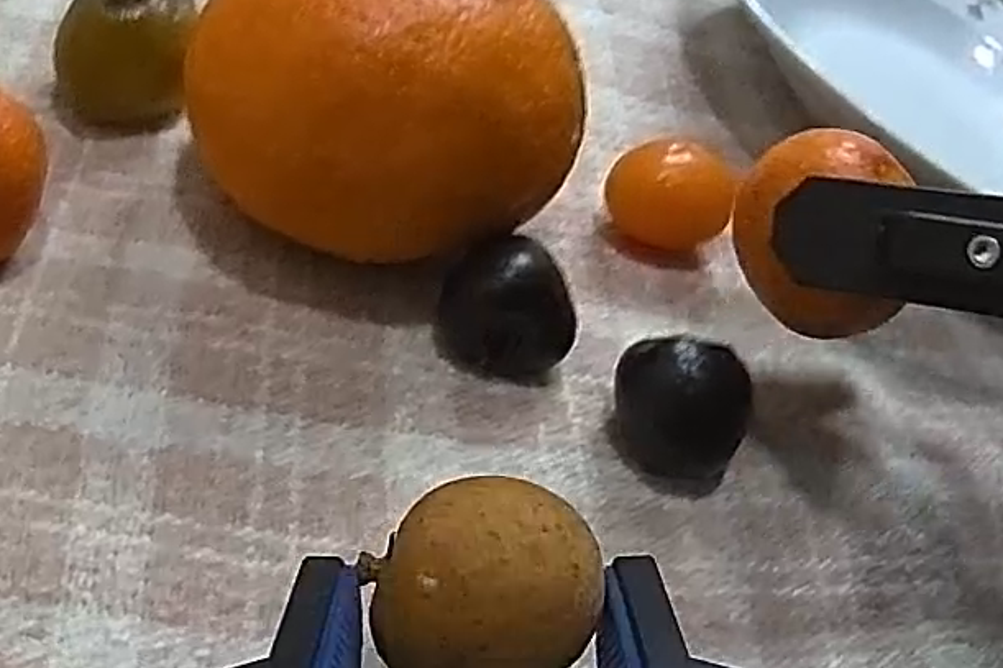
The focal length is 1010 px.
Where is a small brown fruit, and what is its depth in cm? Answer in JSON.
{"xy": [485, 596], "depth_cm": 10.8}
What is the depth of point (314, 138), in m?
0.16
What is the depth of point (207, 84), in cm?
16.7
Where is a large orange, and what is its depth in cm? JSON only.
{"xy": [384, 84], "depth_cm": 15.7}
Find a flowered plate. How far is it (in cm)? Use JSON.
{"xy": [905, 40], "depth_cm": 32.9}
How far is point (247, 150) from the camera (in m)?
0.17
